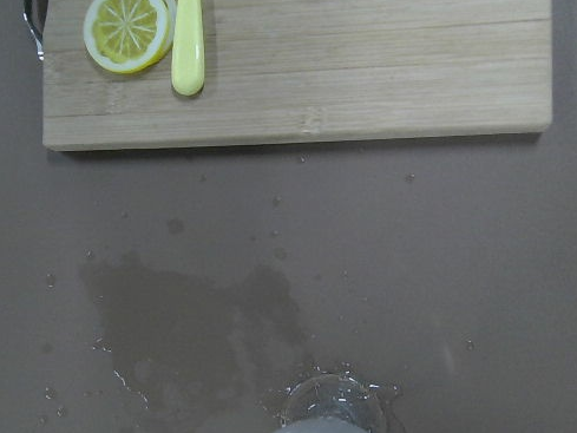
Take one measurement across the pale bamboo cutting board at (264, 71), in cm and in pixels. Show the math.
Real size: about 32.8 cm
Opposite edges: (44, 71), (550, 71)
Size in the image = 550 - 44 = 506 px
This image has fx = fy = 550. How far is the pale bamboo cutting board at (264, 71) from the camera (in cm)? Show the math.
Distance from the camera = focal length * real size / size in the image = 550 * 32.8 / 506 = 35.7 cm
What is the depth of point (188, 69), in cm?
35.4
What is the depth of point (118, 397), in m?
0.387
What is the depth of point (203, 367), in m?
0.377
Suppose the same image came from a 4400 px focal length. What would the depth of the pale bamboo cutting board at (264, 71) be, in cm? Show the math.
Distance from the camera = focal length * real size / size in the image = 4400 * 32.8 / 506 = 285.2 cm
